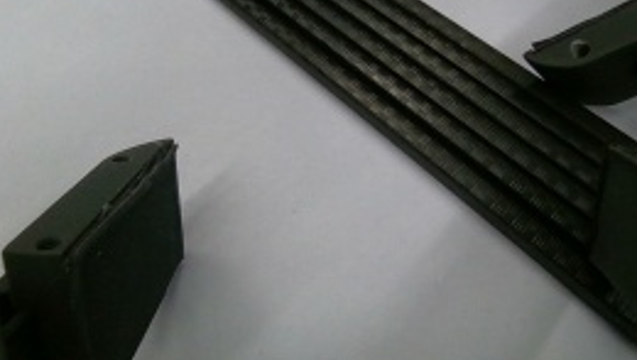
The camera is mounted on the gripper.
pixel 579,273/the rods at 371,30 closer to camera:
pixel 579,273
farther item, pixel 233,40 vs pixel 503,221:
pixel 233,40
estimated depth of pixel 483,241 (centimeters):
10.4
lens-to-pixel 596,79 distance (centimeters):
10.1
